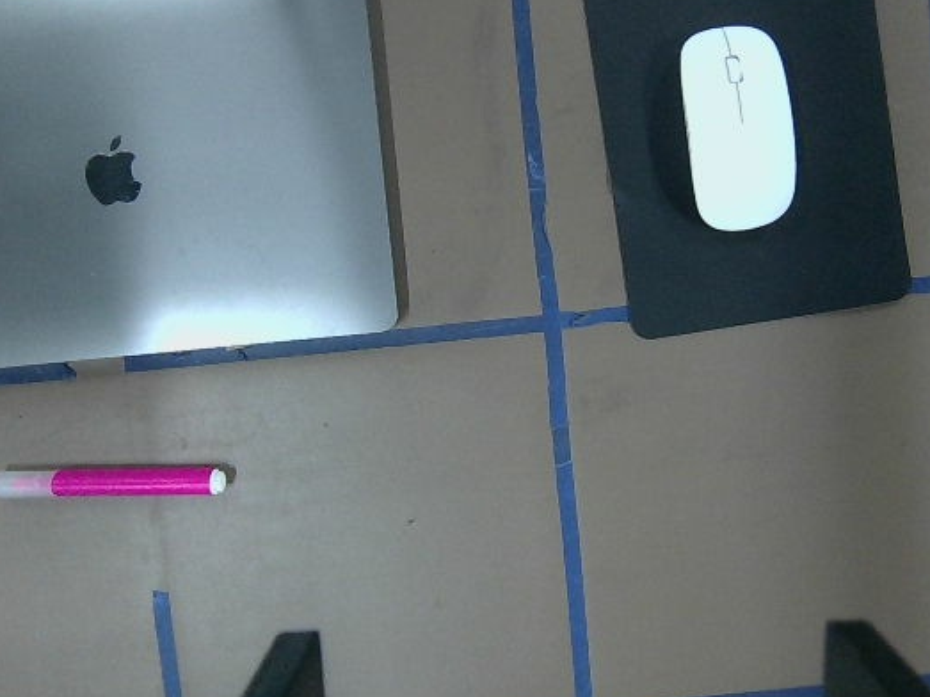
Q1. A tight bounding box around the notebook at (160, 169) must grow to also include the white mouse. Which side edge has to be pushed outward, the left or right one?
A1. right

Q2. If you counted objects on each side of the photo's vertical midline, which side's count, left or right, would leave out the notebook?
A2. right

